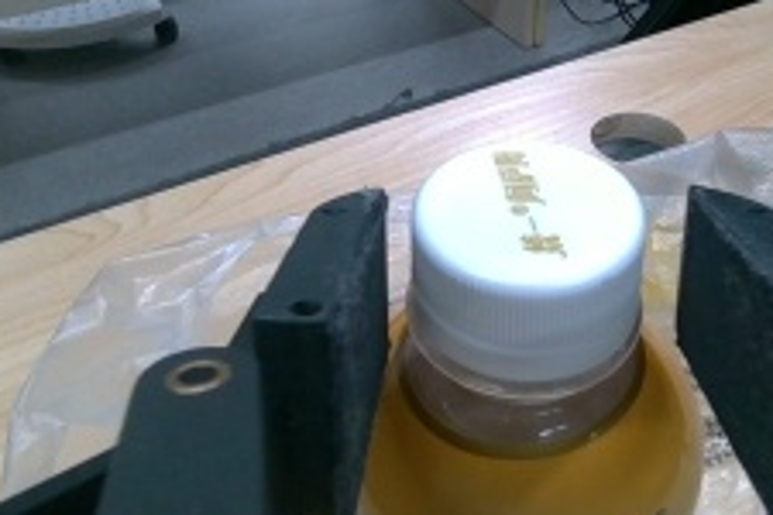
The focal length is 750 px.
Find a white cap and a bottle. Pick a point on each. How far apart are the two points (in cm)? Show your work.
White cap: at (523, 214), depth ≈ 9.2 cm
Bottle: at (530, 489), depth ≈ 9.9 cm
Gap across the image ≈ 3.7 cm
Depth gap = 9.9 − 9.2 = 0.7 cm
Straight-line distance = √(gap across the image² + depth gap²) = √(3.7² + 0.7²) = 3.8 cm
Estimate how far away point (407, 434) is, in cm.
8.8
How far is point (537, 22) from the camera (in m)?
1.683
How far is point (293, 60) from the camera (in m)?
1.690
